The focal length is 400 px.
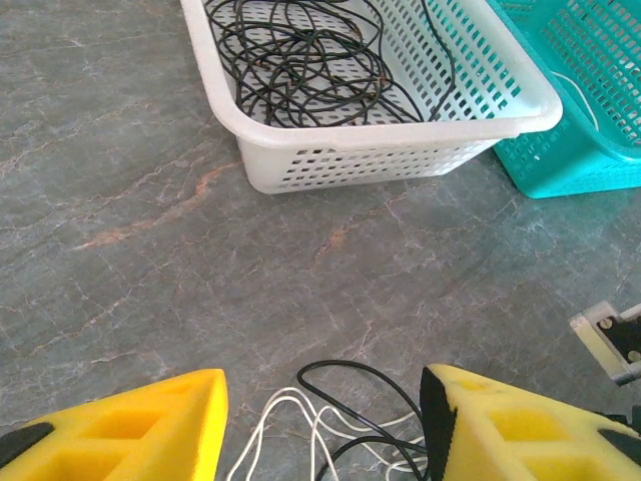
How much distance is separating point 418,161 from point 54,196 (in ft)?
0.886

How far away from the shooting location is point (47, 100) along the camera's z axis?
314mm

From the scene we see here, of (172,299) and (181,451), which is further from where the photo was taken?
(172,299)

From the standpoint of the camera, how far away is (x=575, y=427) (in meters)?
0.062

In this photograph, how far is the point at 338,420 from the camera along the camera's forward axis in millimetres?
247

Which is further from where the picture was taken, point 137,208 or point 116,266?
point 137,208

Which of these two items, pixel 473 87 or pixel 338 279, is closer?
pixel 338 279

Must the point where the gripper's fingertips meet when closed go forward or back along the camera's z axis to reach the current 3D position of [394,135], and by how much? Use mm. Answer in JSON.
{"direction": "forward", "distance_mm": 142}

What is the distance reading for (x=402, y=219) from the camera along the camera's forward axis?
1.121 ft

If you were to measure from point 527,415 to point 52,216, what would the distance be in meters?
0.299

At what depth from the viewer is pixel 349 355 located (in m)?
0.270

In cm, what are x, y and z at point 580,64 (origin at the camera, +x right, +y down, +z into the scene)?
(34.9, -23.3, 51.5)

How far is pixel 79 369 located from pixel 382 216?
0.797ft

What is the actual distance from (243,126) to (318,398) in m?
0.171

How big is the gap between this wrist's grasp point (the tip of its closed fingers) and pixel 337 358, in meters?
0.180

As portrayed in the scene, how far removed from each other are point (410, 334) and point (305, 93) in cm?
23.9

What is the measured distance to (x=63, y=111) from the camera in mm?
313

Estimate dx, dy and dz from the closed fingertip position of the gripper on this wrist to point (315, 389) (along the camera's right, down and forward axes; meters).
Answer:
(-0.001, 0.060, 0.157)

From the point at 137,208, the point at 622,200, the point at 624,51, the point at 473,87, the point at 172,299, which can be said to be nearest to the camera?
the point at 172,299

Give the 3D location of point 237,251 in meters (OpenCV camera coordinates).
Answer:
(-0.057, 0.007, 0.289)

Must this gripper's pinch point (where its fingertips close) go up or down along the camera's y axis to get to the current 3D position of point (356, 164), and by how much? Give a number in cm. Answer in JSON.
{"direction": "up", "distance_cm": 9.1}

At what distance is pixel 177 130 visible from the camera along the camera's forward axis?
0.331 metres

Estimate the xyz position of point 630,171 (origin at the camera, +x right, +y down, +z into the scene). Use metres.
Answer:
(0.292, -0.065, 0.362)

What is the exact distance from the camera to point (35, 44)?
1.118 feet

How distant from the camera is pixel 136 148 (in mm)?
312

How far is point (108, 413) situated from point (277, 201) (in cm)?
25.5

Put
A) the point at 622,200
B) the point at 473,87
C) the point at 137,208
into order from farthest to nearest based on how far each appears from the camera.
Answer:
the point at 622,200 > the point at 473,87 > the point at 137,208
